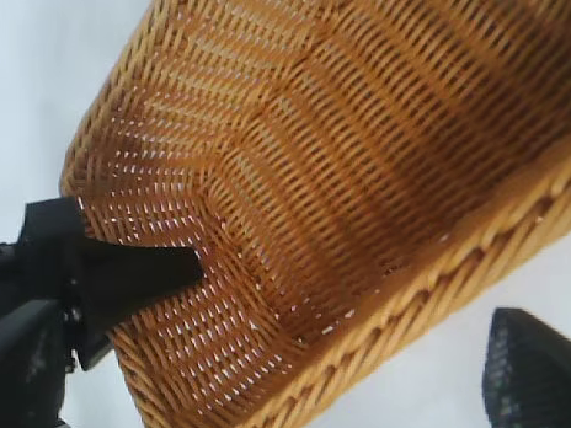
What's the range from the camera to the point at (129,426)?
I'd estimate 0.500 m.

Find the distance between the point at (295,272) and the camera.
Somewhere near 0.343 m.

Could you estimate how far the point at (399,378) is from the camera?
The depth is 0.309 m.

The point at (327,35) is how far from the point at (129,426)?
It's about 0.345 m.

